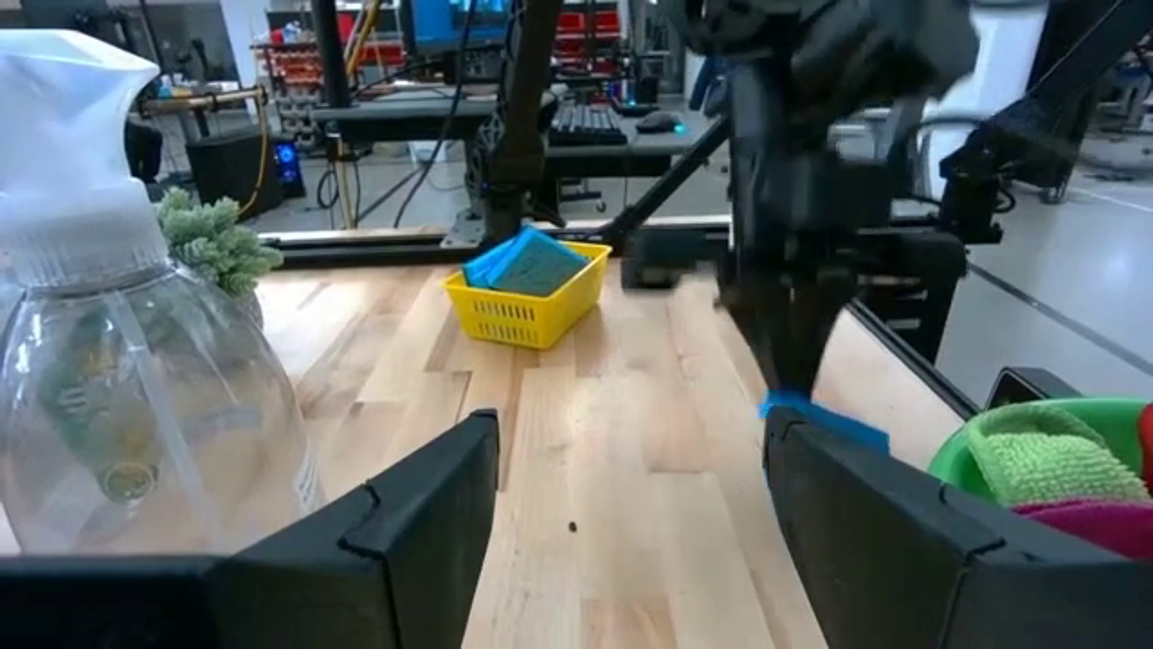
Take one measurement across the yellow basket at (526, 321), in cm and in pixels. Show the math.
Actual size: about 14.5 cm
Edges: (461, 321), (600, 283)
Size in pixels = sqrt((600 - 461)^2 + (321 - 283)^2) = 144 px
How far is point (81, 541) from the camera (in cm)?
16.1
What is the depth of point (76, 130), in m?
0.15
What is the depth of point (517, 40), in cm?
57.8
